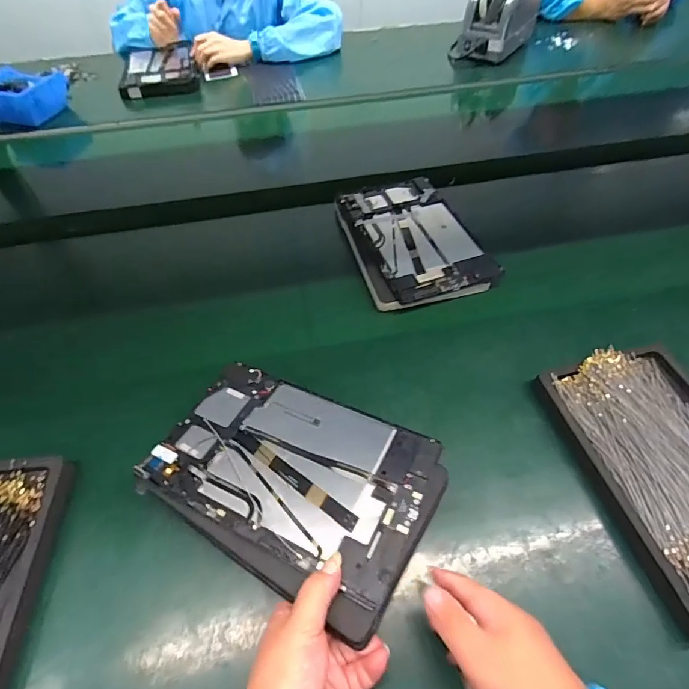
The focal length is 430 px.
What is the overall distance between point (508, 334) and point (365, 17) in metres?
2.100

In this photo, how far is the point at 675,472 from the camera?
39.0cm

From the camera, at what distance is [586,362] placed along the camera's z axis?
0.464 metres

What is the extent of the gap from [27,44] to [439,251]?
1.555 meters

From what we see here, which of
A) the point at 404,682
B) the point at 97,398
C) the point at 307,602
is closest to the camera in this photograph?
the point at 307,602

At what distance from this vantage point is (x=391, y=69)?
1.176 metres

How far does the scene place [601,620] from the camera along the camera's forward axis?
0.346 m

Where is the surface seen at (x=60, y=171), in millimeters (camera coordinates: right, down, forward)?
(-631, -384, 948)

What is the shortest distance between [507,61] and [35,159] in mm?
1152

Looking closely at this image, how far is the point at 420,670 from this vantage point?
0.331 metres

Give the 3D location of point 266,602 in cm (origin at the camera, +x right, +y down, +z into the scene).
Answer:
(-6.5, 21.5, 35.6)

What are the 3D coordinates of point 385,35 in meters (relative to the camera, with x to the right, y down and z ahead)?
(0.108, -0.821, 1.134)

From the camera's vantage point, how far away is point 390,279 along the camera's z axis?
0.556 metres

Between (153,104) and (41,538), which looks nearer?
(41,538)

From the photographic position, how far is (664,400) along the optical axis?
439mm

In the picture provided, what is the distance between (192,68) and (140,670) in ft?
3.554

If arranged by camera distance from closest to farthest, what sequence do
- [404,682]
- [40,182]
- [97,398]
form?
[404,682] → [97,398] → [40,182]

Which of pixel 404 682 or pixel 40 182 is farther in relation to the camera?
pixel 40 182

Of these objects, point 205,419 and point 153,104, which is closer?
point 205,419

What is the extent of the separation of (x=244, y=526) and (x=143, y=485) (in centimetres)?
10.6

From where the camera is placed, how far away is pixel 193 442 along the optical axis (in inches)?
15.94

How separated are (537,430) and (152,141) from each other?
42.48 inches

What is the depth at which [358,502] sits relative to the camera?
357 mm
